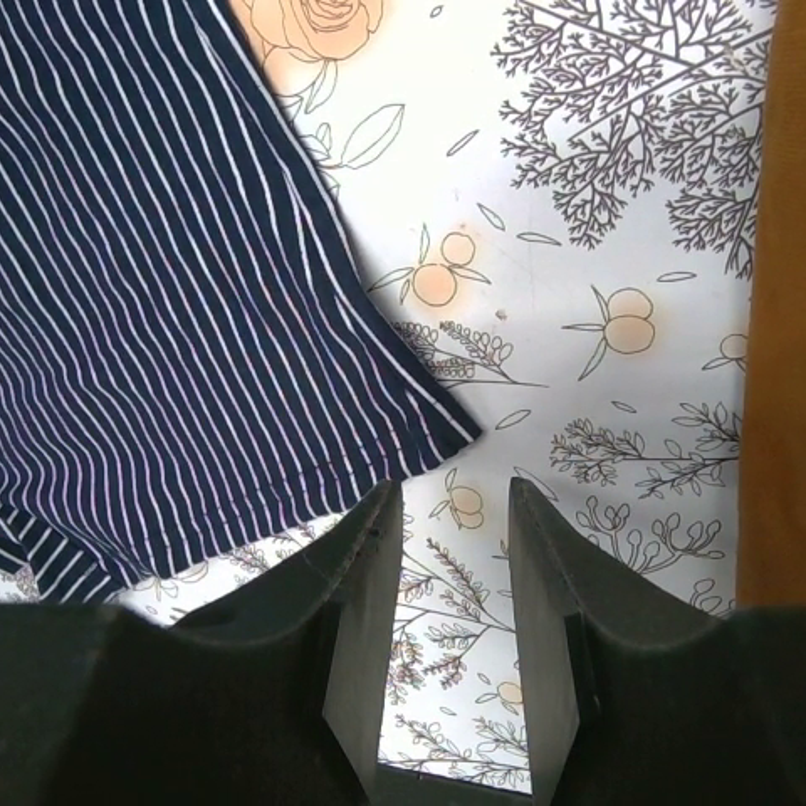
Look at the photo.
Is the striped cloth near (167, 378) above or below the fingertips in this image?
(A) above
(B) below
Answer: A
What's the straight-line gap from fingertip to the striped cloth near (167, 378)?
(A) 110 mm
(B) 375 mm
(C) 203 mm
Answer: A
